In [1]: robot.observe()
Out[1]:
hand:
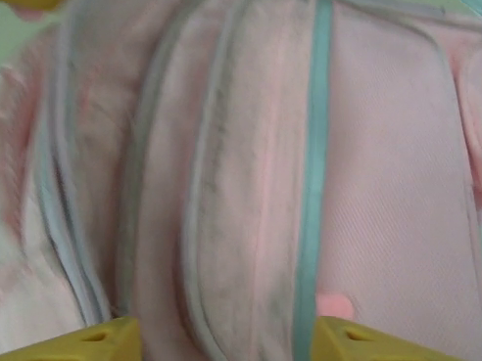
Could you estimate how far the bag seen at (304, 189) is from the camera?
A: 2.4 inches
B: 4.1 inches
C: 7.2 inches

C: 7.2 inches

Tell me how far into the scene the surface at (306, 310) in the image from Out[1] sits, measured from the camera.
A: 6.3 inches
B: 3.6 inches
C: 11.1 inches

A: 6.3 inches

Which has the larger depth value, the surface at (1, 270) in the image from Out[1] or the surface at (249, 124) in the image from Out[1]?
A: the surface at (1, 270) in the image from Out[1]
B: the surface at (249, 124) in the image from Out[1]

B: the surface at (249, 124) in the image from Out[1]

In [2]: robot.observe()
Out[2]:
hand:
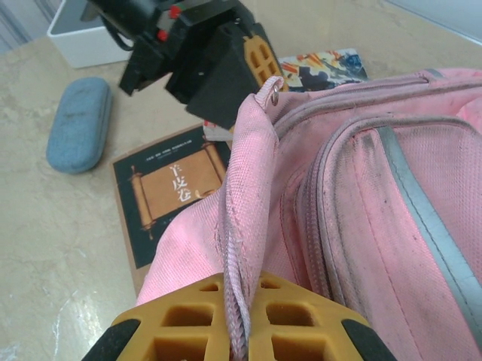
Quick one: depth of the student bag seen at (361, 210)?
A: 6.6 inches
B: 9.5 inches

A: 6.6 inches

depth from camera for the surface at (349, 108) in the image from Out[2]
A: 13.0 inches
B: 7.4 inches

B: 7.4 inches

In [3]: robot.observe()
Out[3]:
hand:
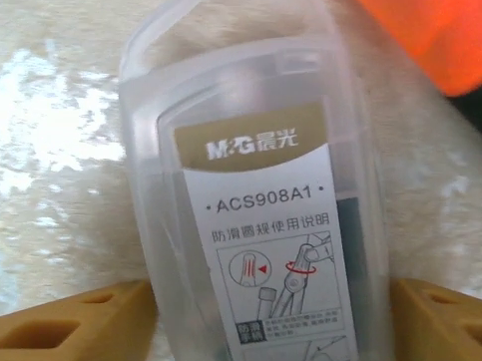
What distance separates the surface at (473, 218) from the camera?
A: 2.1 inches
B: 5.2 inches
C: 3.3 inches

C: 3.3 inches

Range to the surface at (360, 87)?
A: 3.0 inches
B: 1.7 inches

A: 3.0 inches

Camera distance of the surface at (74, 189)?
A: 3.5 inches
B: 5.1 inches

A: 3.5 inches

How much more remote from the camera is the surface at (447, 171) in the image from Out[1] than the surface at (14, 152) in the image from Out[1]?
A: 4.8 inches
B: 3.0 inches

B: 3.0 inches

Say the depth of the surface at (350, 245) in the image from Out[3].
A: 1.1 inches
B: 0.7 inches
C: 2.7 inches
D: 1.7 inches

C: 2.7 inches

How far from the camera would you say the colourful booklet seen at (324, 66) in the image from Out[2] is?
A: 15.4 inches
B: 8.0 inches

A: 15.4 inches

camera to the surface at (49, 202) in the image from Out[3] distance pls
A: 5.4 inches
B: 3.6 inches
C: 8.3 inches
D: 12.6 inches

B: 3.6 inches

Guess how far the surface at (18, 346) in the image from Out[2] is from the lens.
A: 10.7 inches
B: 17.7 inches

A: 10.7 inches

